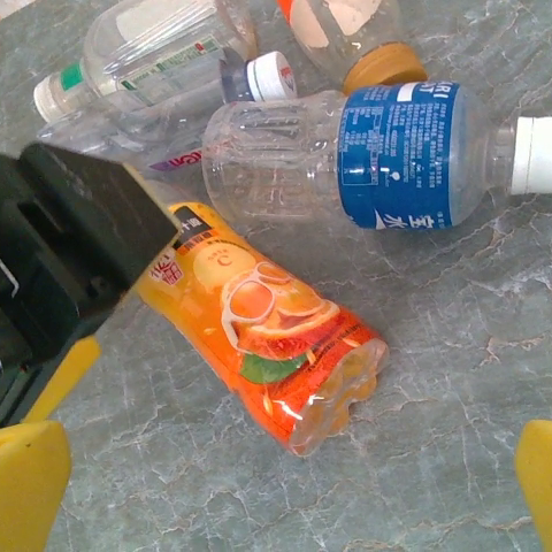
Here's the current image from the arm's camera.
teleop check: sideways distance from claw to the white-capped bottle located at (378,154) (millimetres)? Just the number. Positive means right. +35
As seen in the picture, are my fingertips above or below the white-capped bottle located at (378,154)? below
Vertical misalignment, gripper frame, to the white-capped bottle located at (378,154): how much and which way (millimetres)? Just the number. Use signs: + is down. -36
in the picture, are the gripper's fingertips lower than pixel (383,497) no
